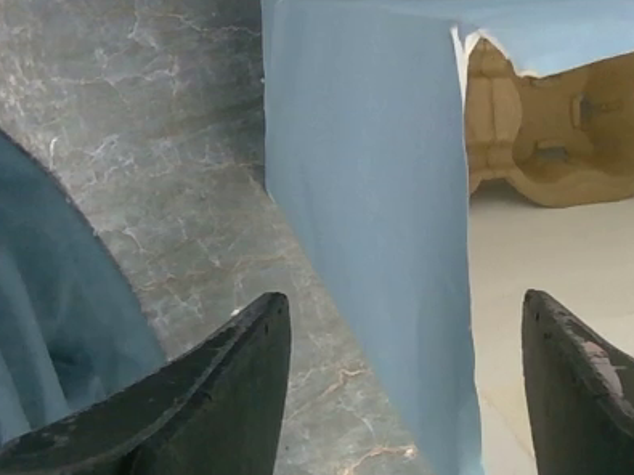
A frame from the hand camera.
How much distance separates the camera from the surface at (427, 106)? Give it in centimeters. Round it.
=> ~13 cm
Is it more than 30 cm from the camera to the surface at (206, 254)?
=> Yes
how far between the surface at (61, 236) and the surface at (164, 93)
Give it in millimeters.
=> ~86 mm
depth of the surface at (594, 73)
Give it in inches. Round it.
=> ~15 in
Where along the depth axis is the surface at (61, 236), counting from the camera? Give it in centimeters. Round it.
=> ~36 cm
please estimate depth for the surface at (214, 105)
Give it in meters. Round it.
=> ~0.37 m
